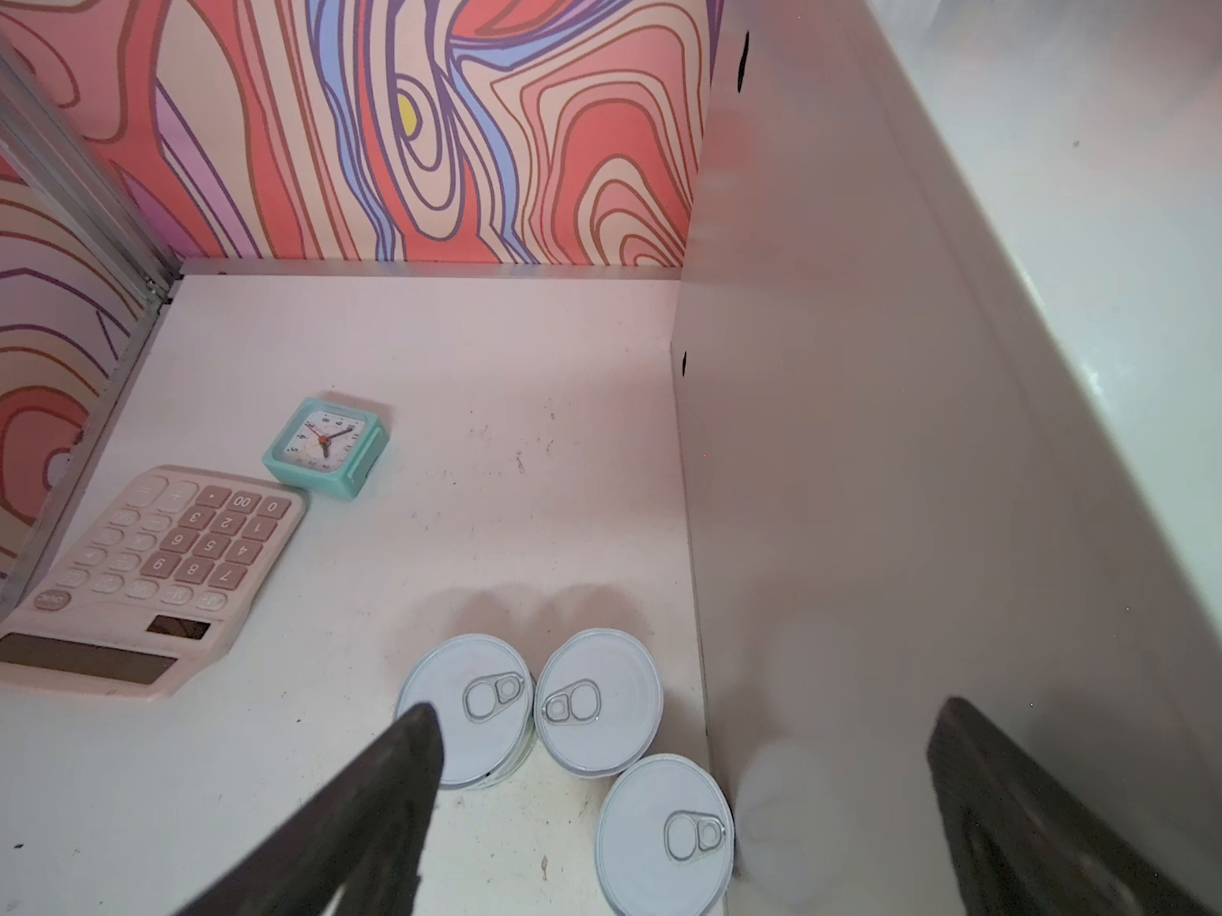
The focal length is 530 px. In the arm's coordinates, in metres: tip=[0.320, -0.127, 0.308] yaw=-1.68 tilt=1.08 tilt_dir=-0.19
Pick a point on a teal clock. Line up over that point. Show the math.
Teal clock: at (325, 450)
Spot straight below the gripper: (610, 801)
Offset right in the image ≈ -0.229 m
Offset up in the image ≈ 0.211 m
Image right, in the arm's axes = (cos(yaw), sin(yaw)) = (cos(-1.68), sin(-1.68)) = (-0.109, -0.994)
Image up, in the arm's axes = (-sin(yaw), cos(yaw)) = (0.994, -0.109)
Move = offset right × image right + offset up × image up = -0.229 × (-0.109, -0.994) + 0.211 × (0.994, -0.109) = (0.235, 0.205) m
Target = tip + move = (0.320, -0.127) + (0.235, 0.205) = (0.555, 0.078) m
Distance to move = √(0.235² + 0.205²) = 0.312 m
Already lined up (within 0.02 m)? 0.312 ≥ 0.02, so no
